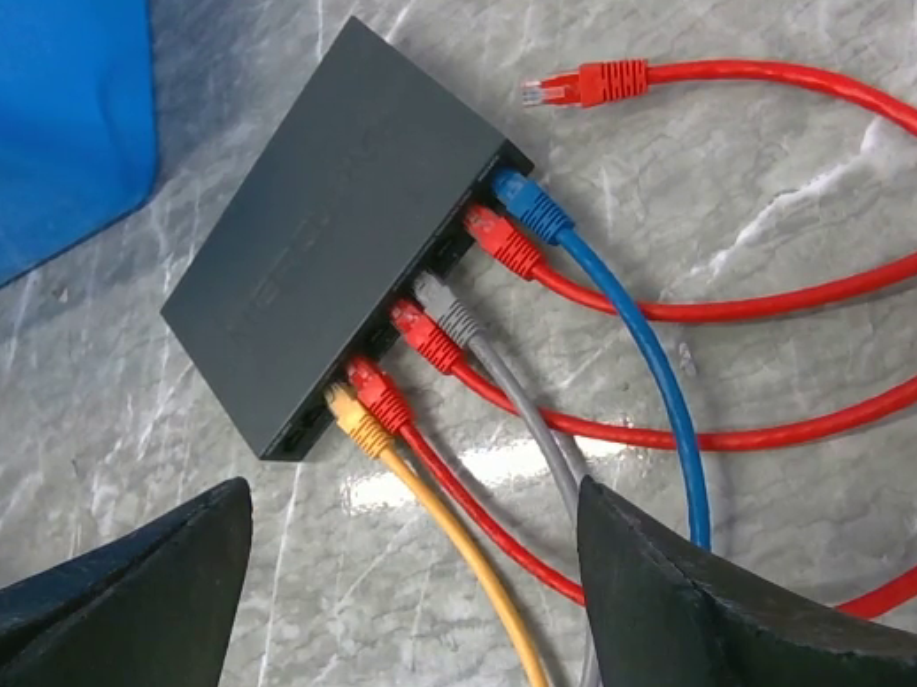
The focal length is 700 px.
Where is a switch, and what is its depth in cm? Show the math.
Position in the image: (335, 236)
Edge pixels: (211, 389), (445, 91)
Span in pixels = √((445 - 211)² + (389 - 91)²) = 379 px
Physical span ≈ 15.6 cm
Depth = focal length · physical span / span in pixels = 700 · 15.6 / 379 = 28.8 cm
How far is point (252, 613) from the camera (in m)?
0.316
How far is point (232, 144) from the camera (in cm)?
35.2
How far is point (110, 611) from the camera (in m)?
0.086
